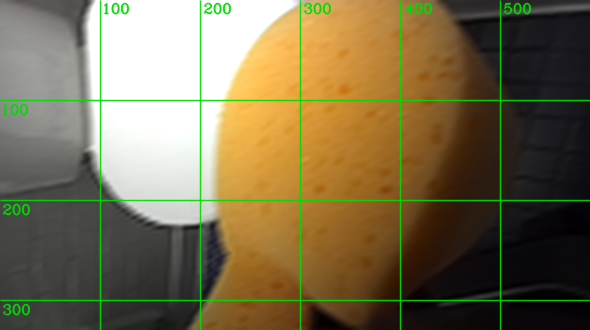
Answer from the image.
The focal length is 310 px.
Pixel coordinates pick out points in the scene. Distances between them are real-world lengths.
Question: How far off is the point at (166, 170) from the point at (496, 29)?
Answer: 579 mm.

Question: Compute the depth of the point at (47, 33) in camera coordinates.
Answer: 567 mm.

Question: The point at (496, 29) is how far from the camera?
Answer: 519 mm.

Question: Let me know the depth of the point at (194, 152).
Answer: 353 mm.

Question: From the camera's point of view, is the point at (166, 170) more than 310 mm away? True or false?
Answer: True.

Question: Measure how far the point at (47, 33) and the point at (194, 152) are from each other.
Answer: 465 mm.

